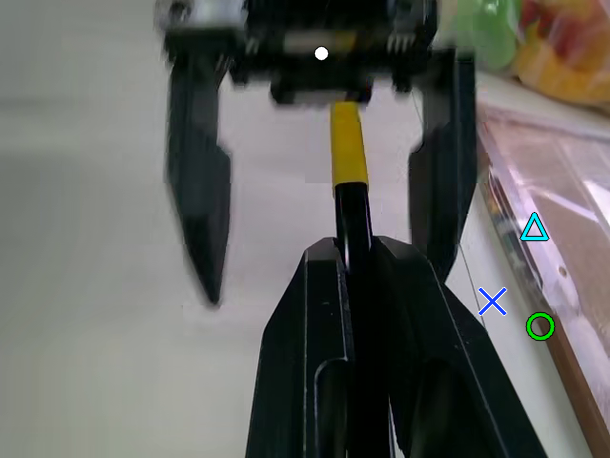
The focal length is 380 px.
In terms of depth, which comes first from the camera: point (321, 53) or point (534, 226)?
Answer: Point (321, 53)
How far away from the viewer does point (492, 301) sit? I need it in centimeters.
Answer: 27.6 centimetres
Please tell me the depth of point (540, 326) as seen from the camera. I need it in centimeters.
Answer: 27.8 centimetres
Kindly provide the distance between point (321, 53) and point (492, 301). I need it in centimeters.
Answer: 23.6 centimetres
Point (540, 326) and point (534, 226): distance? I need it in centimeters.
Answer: 9.4 centimetres
